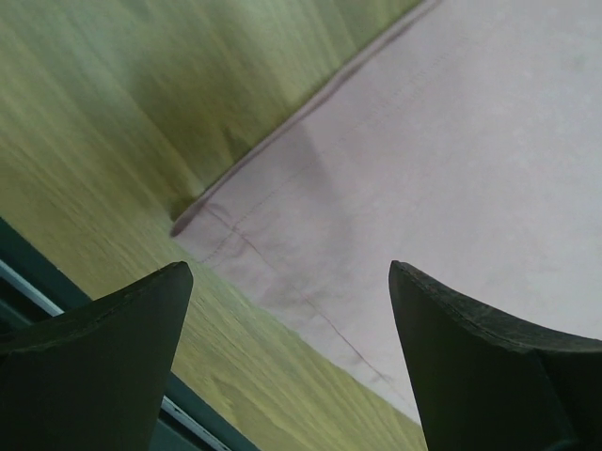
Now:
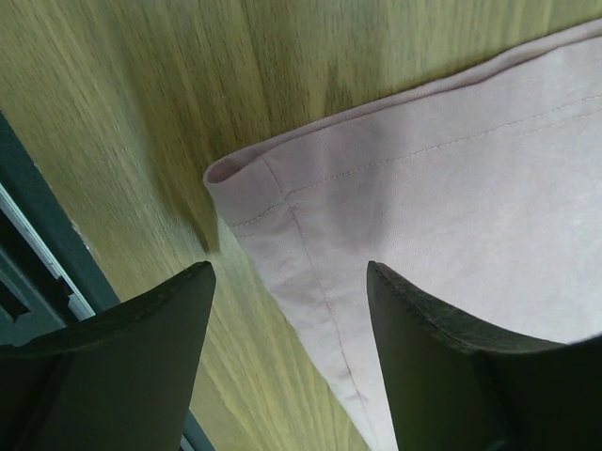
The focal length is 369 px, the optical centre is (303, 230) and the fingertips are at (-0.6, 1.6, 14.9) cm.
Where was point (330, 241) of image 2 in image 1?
[285, 250]
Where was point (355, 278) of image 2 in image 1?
[321, 273]
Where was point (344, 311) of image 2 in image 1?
[326, 303]
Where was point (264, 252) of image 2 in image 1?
[237, 274]
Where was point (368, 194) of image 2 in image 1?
[297, 203]
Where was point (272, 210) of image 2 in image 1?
[226, 242]
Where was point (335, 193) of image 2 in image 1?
[270, 212]
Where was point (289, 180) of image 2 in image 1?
[231, 216]
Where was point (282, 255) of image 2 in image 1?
[252, 273]
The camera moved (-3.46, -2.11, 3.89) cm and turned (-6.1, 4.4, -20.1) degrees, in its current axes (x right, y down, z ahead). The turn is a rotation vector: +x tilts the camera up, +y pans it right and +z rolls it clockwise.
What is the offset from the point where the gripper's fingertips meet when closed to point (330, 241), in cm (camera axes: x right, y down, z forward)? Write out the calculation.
Match in image 1: (285, 250)
Lens distortion: small
Corrected for the turn = (285, 250) rotated by (6.1, -4.4, 20.1) degrees = (258, 199)
Disparity in x = 258 - 330 = -72 px
Pixels from centre = 258 - 303 = -45 px
Depth = (focal length * move right - pixels from centre * move ahead) / disparity = (369 * (-3.46) - (-45) * 3.89) / (-72) = (-1276.74 - (-175.05)) / (-72) = -1101.69 / (-72) = 15.3 cm
Right of the camera = (x - centre x) * depth / focal length = (330 - 303) * 15.3 / 369 = 1.1 cm
Down from the camera = (y - centre y) * depth / focal length = (241 - 230) * 15.3 / 369 = 0.5 cm
Offset = (right, down, depth) - fingertips = (1.1, 0.5, 15.3) - (-0.6, 1.6, 14.9) = (1.7, -1.1, 0.4) cm
Would the fingertips close on that exact spot? maybe
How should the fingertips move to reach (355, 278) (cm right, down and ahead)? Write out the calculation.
Match in image 1: (321, 273)
Lens distortion: small
Corrected for the turn = (321, 273) rotated by (6.1, -4.4, 20.1) degrees = (284, 233)
Disparity in x = 284 - 355 = -71 px
Pixels from centre = 284 - 303 = -19 px
Depth = (focal length * move right - pixels from centre * move ahead) / disparity = (369 * (-3.46) - (-19) * 3.89) / (-71) = (-1276.74 - (-73.91)) / (-71) = -1202.83 / (-71) = 16.9 cm
Right of the camera = (x - centre x) * depth / focal length = (355 - 303) * 16.9 / 369 = 2.4 cm
Down from the camera = (y - centre y) * depth / focal length = (278 - 230) * 16.9 / 369 = 2.2 cm
Offset = (right, down, depth) - fingertips = (2.4, 2.2, 16.9) - (-0.6, 1.6, 14.9) = (3.0, 0.6, 2.0) cm
Would the fingertips close on that exact spot? no
